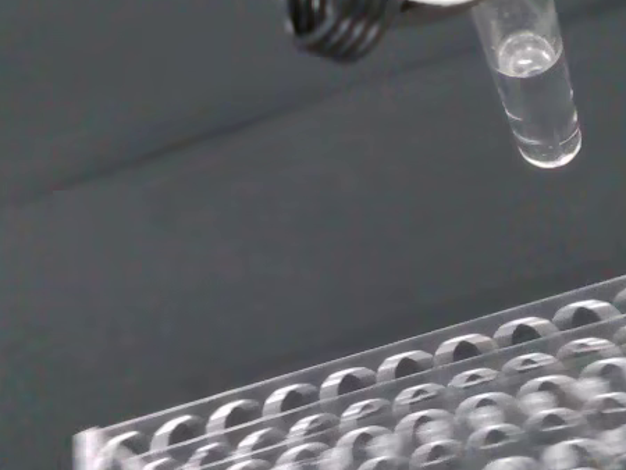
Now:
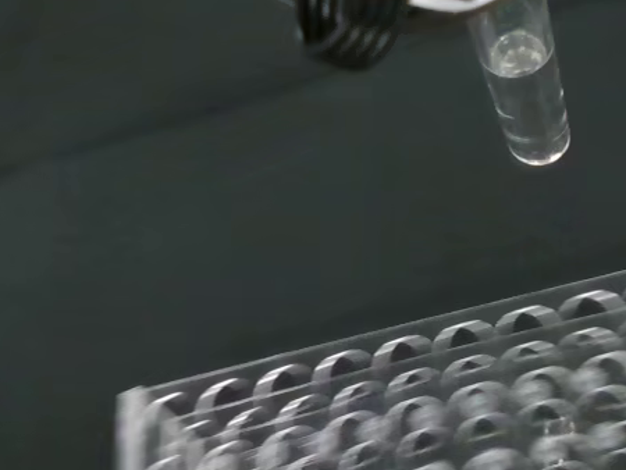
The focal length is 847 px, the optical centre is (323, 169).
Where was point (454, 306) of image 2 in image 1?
[409, 336]
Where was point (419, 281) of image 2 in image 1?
[375, 312]
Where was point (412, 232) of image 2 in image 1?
[368, 265]
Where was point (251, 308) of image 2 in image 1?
[214, 345]
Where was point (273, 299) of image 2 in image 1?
[235, 336]
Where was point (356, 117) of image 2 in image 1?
[315, 154]
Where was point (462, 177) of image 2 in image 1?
[416, 209]
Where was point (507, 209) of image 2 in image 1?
[458, 238]
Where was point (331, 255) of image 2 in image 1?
[291, 290]
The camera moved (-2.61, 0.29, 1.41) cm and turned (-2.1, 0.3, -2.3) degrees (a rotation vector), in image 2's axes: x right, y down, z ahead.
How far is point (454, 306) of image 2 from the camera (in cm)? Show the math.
Match in image 1: (409, 336)
Lens distortion: small
Corrected for the turn = (409, 336) rotated by (2.1, -0.3, 2.3) degrees = (398, 307)
Shift in x = 398 − 454 = -56 px
Pixels from centre = 398 − 323 = 75 px
Depth = (focal length × move right − pixels from centre × move ahead) / shift = (847 × (-2.61) − 75 × 1.41) / (-56) = (-2210.67 − 105.75) / (-56) = -2316.42 / (-56) = 41.4 cm
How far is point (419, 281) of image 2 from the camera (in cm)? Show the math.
Match in image 1: (375, 312)
Lens distortion: small
Corrected for the turn = (375, 312) rotated by (2.1, -0.3, 2.3) degrees = (365, 282)
Shift in x = 365 − 419 = -54 px
Pixels from centre = 365 − 323 = 42 px
Depth = (focal length × move right − pixels from centre × move ahead) / shift = (847 × (-2.61) − 42 × 1.41) / (-54) = (-2210.67 − 59.22) / (-54) = -2269.89 / (-54) = 42.0 cm
